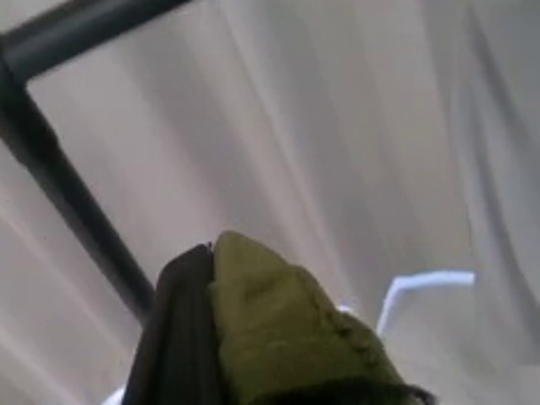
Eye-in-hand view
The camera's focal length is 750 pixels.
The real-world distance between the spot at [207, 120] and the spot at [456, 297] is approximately 0.67 m.
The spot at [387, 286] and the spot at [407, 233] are 0.14 m apart.
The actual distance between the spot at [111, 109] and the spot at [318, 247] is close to 0.49 m.
